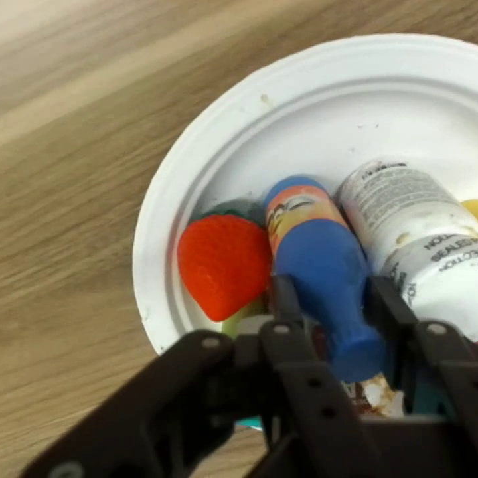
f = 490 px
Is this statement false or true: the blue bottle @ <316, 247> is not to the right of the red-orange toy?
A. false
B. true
A.

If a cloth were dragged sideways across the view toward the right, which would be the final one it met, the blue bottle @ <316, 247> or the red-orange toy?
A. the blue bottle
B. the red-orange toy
A.

